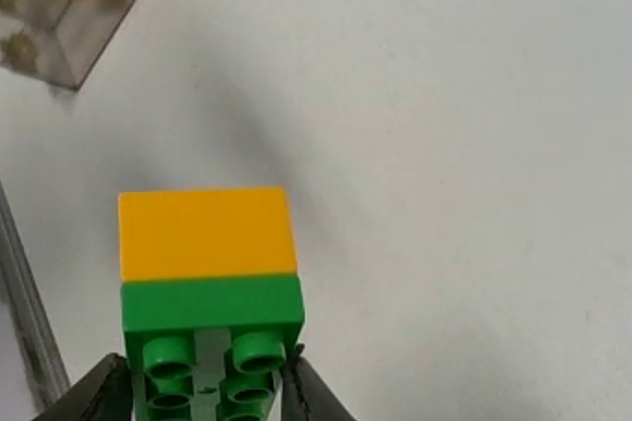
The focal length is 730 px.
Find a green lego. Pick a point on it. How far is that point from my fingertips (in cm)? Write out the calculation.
Where the fingertips would meet: at (208, 372), depth ~ 14.9 cm
Green lego: at (211, 340), depth ~ 12.9 cm
Ahead = object depth - fingertip depth = 12.9 - 14.9 = -2.0 cm
Right of the fingertips ~ 0.1 cm
Down from the fingertips ~ -0.8 cm
Straight-line distance = sqrt(ahead**2 + right**2 + down**2) = sqrt((-2.0)**2 + 0.1**2 + (-0.8)**2) = 2.2 cm
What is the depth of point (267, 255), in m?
0.13
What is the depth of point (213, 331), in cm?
12.6
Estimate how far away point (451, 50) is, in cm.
31.1
